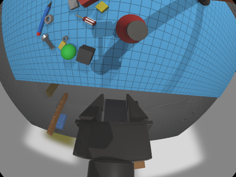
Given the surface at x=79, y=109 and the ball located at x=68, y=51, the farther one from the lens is the surface at x=79, y=109.
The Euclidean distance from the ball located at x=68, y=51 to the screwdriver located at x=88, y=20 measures 11.7 centimetres.
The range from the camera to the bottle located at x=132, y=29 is 10.3 centimetres.
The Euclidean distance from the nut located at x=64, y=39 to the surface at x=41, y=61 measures 17.3 centimetres.
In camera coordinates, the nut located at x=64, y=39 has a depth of 25.0 centimetres.
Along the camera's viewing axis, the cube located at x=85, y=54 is 25.6 centimetres out.
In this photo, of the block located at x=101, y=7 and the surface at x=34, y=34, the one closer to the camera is the block located at x=101, y=7.
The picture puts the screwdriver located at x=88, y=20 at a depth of 20.9 centimetres.
